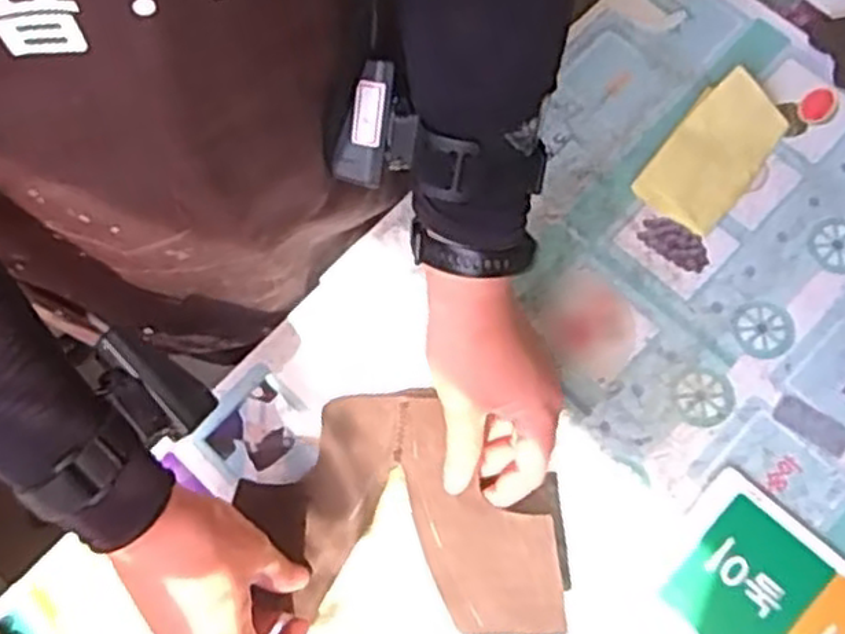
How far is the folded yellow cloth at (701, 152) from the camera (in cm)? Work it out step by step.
Endpoints: (760, 85), (659, 217)
True span ≈ 11.6 cm
Span in pixels = √((760 − 659)² + (217 − 85)²) = 166 px
Focal length ≈ 900 px
Depth = focal length × true span / span in pixels = 900 × 11.6 / 166 = 62.9 cm
